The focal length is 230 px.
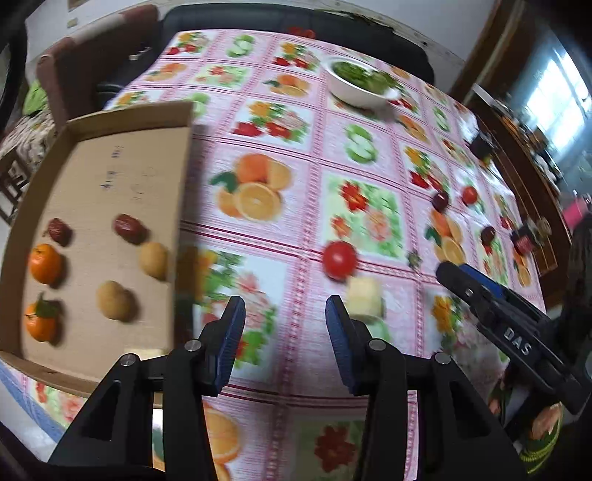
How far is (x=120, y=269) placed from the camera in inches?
5.99

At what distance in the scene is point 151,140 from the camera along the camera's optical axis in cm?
22.1

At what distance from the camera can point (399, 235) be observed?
0.23 m

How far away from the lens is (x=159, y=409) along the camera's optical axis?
0.383 feet

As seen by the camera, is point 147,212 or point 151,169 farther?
point 151,169

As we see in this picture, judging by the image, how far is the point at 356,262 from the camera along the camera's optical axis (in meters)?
0.18

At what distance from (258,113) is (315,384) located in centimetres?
31.8

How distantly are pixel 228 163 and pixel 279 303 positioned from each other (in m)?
0.15

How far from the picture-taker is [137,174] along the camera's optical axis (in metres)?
0.20

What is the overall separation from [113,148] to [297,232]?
0.811 ft

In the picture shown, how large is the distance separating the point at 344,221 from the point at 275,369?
0.491ft

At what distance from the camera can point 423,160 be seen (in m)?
0.30

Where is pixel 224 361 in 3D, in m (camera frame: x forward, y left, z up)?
(0.076, 0.023, -0.044)

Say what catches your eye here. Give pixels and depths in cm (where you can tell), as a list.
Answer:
- shallow cardboard tray (180, 176)
- red tomato (339, 260): 17.2 cm
- pale yellow chunk (365, 298): 15.6 cm

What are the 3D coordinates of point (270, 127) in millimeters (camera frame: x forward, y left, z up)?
(267, 18, 149)

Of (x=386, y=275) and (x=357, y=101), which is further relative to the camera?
(x=357, y=101)

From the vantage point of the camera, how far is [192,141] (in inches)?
9.33

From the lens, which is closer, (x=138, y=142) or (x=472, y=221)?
(x=138, y=142)
